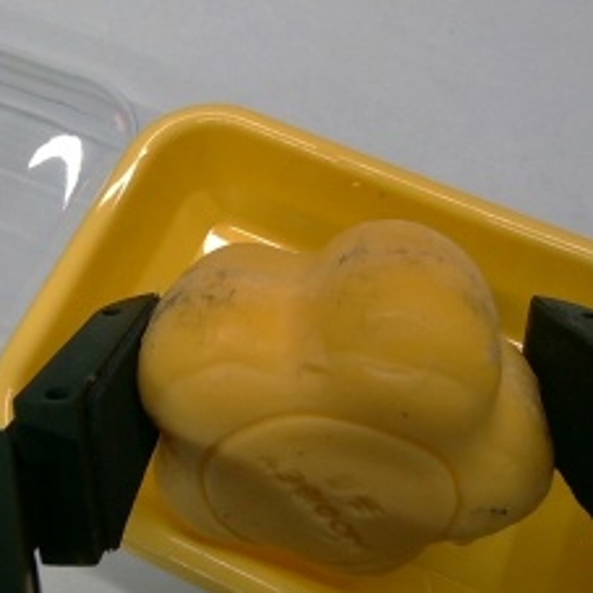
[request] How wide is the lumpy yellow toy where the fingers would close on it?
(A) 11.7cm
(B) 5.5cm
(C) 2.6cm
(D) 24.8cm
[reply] B
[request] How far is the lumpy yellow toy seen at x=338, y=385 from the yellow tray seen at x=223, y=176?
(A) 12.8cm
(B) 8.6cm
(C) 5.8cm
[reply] B
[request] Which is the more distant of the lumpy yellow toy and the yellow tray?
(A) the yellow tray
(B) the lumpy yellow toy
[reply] A
